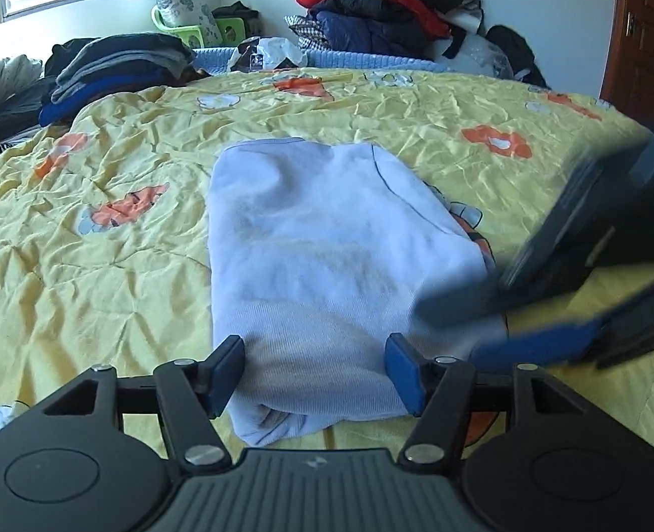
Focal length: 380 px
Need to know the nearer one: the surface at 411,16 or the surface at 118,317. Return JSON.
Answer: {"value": "surface at 118,317"}
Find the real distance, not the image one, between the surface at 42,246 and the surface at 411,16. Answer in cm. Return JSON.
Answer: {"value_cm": 159.1}
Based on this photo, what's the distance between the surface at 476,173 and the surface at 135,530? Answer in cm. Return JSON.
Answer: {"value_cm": 37.4}
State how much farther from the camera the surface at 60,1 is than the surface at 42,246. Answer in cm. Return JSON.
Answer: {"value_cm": 95.3}
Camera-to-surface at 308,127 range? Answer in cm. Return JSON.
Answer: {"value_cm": 42.4}
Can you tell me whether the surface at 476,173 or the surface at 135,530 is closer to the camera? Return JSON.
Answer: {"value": "surface at 135,530"}
